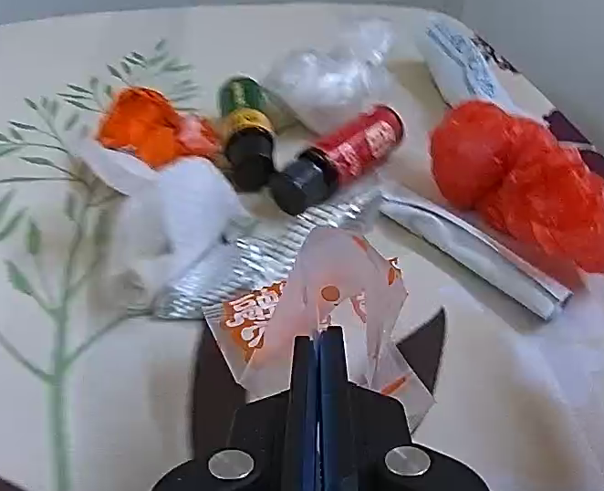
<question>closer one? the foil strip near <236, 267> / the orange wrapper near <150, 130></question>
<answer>the foil strip</answer>
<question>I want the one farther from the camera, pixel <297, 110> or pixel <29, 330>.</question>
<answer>pixel <297, 110></answer>
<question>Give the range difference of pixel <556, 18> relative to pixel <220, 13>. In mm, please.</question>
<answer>238 millimeters</answer>
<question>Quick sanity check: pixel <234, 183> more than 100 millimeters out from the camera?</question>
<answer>yes</answer>
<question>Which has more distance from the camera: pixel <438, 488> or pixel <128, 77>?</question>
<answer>pixel <128, 77></answer>
